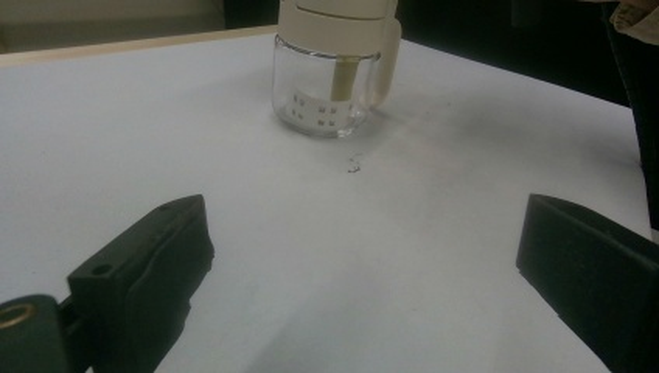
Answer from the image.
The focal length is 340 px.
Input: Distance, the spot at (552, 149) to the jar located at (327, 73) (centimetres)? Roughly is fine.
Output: Approx. 24 cm.
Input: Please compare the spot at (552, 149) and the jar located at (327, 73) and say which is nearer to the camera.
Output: The jar located at (327, 73).
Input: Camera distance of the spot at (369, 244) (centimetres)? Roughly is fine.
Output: Approx. 19 cm.
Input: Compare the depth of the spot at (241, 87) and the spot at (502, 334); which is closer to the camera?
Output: The spot at (502, 334).
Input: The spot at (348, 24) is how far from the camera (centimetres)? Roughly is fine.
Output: Approx. 23 cm.
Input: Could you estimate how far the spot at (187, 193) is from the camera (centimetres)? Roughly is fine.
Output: Approx. 20 cm.
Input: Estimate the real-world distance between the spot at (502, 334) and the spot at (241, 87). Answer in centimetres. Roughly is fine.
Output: Approx. 30 cm.
